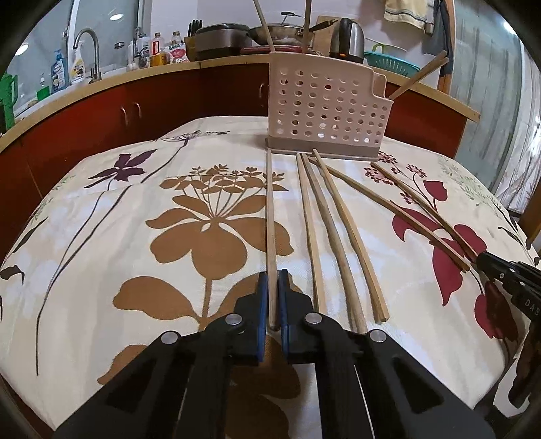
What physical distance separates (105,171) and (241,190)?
256 mm

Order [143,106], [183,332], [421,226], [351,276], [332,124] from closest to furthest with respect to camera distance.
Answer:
1. [183,332]
2. [351,276]
3. [421,226]
4. [332,124]
5. [143,106]

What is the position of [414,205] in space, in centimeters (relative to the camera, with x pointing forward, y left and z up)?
(21.0, -17.5, 2.6)

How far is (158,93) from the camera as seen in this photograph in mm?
578

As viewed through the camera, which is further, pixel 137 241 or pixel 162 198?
pixel 162 198

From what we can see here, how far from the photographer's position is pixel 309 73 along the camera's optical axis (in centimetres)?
20.2

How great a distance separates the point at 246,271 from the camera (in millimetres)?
138

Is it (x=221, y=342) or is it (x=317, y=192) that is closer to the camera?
(x=221, y=342)

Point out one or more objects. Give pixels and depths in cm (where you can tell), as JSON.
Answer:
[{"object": "perforated utensil holder", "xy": [324, 111], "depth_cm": 23.9}, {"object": "tap", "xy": [96, 55]}]

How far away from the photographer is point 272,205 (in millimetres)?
189

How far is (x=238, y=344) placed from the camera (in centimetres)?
7.0

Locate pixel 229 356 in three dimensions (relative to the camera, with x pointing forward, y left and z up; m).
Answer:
(0.064, 0.015, -0.047)

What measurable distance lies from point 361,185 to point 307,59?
17.0cm

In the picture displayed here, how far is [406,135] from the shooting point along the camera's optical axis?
1.826 ft

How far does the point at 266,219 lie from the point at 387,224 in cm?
11.7

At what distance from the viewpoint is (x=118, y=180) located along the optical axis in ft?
0.74

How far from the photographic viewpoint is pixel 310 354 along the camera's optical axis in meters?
0.07

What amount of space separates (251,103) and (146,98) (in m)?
0.42
